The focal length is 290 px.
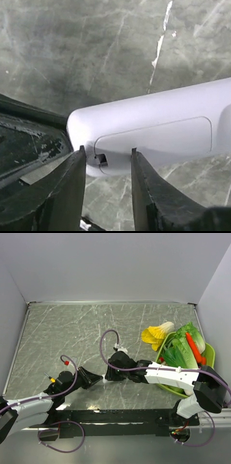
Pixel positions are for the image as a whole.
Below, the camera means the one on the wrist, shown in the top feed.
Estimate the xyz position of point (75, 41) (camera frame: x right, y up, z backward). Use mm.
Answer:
(-33, 61, -238)

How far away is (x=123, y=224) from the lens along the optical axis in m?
0.265

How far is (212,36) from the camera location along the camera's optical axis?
0.186 metres

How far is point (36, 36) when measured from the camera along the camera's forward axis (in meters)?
0.258

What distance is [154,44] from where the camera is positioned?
20.6 centimetres

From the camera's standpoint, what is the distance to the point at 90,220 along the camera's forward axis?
0.937 ft

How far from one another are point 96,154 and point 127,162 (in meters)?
0.017

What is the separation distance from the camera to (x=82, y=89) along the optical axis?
0.813ft

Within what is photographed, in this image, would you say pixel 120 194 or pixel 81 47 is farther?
pixel 120 194

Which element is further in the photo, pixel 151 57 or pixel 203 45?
pixel 151 57

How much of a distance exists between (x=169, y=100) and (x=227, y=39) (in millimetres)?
68

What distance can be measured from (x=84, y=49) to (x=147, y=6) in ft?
0.208

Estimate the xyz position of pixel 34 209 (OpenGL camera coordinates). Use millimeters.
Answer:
(-21, -25, -74)

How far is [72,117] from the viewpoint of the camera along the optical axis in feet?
0.498

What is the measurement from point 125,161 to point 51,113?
0.053 metres

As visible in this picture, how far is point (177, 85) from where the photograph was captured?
0.675 feet

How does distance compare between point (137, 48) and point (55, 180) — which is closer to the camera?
point (55, 180)
